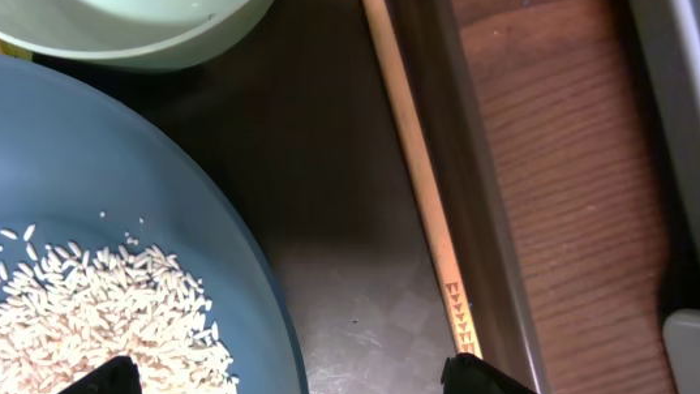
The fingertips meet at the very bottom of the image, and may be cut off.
In the gripper's forward direction, the gap from the tips to the thin wooden stick seen at [396, 82] measures 8.3 cm.
The distance from the camera to the small light-blue bowl seen at [8, 149] comes out to 13.8 cm.
To line the gripper up with the thin wooden stick seen at [396, 82], it needs to move 3.8 cm to the right.
Viewed through the wrist-mounted camera, the thin wooden stick seen at [396, 82] is displaced vertically from the gripper's boresight by 5.3 cm up.
Compared with the jaws, the small light-blue bowl seen at [8, 149] is off to the left.
